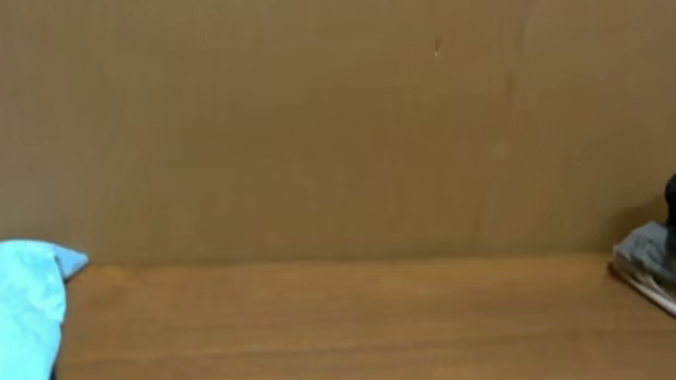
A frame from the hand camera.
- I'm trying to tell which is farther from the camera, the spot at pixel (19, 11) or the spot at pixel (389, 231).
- the spot at pixel (389, 231)
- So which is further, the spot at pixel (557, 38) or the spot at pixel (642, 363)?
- the spot at pixel (557, 38)
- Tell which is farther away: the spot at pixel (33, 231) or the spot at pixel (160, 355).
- the spot at pixel (33, 231)
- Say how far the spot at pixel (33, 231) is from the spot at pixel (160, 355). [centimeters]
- 21.8 cm
